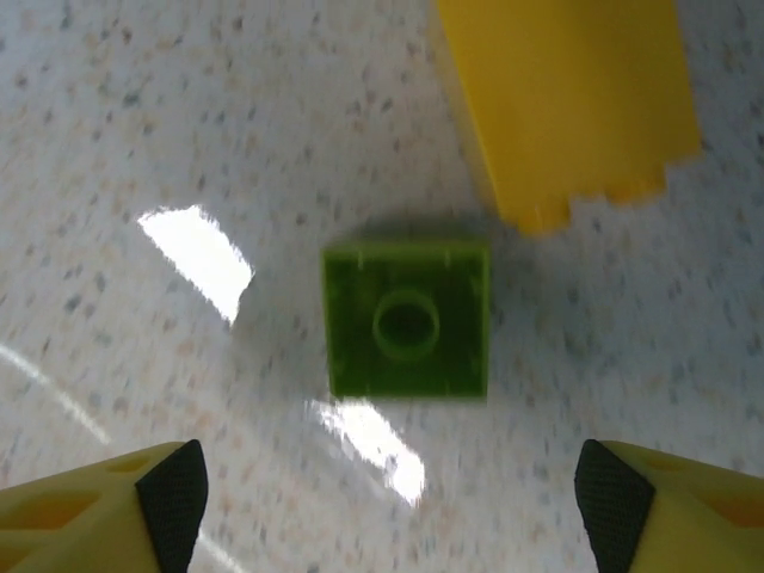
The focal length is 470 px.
1. Which way, left or right, would the square single-stud green lego @ [406, 321] travel in the picture if someone kicked it straight away from the smooth yellow lego @ [567, 108]?
left
2. Counting sideways only, which of the square single-stud green lego @ [406, 321] or the smooth yellow lego @ [567, 108] sits farther from the right side of the frame?
the square single-stud green lego
